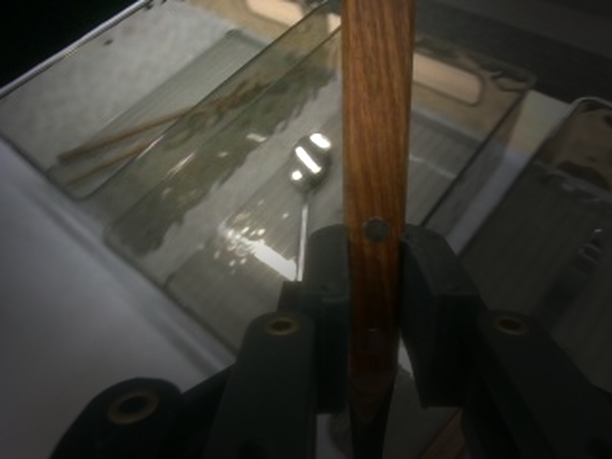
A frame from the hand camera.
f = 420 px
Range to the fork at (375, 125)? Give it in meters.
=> about 0.081 m
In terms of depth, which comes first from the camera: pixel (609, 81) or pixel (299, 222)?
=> pixel (299, 222)
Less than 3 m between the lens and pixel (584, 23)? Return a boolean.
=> true
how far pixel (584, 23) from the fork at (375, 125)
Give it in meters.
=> about 1.717 m
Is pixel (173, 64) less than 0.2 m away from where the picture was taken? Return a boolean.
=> false
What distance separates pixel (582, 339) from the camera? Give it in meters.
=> about 0.251 m
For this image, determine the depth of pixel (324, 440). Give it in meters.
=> about 0.247 m
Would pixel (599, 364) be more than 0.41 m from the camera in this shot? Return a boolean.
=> false
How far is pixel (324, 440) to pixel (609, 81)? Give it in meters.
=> about 1.490 m
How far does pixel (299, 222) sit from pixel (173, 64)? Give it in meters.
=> about 0.248 m
